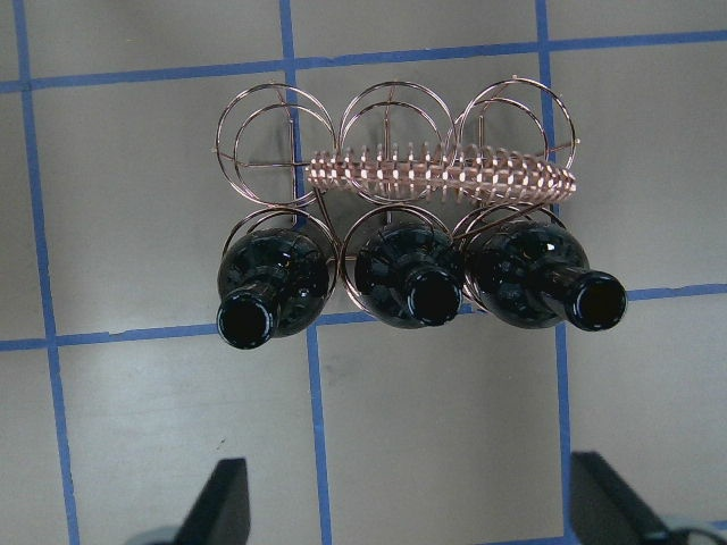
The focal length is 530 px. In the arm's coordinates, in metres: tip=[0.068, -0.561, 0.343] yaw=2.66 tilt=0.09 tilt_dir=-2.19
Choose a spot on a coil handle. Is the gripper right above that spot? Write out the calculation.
Coil handle: pixel (444, 175)
Where the gripper would land: (375, 332)
Gap right in the image ~ 0.016 m
Gap up in the image ~ 0.092 m
Image right, in the arm's axes = (cos(yaw), sin(yaw)) = (cos(2.66), sin(2.66)) = (-0.886, 0.463)
Image up, in the arm's axes = (-sin(yaw), cos(yaw)) = (-0.463, -0.886)
Move = gap right * image right + gap up * image up = 0.016 * (-0.886, 0.463) + 0.092 * (-0.463, -0.886) = (-0.057, -0.074) m
New position = tip + move = (0.068, -0.561) + (-0.057, -0.074) = (0.011, -0.635) m
Length of the move = sqrt((-0.057)**2 + (-0.074)**2) = 0.093 m
Lined up (within 0.02 m)? 0.093 >= 0.02, so no
